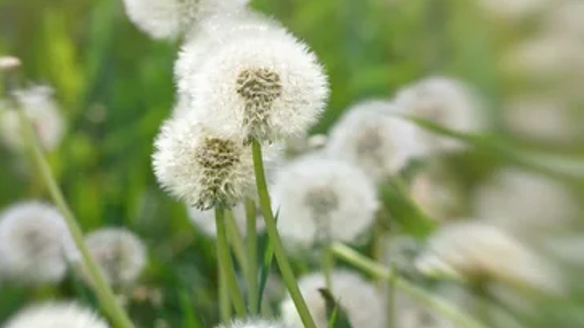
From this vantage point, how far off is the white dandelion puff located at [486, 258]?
Approx. 503 millimeters.

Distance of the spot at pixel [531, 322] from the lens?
Approx. 501 millimeters.

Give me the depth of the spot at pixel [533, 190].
Approx. 597 millimeters.

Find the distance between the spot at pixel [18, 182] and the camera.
Approx. 677 millimeters.

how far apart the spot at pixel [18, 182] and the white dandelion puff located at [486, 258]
Approx. 250 millimeters.

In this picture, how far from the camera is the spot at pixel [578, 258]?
Approx. 545 millimeters.

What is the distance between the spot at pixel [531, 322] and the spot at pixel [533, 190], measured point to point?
Approx. 106 millimeters.

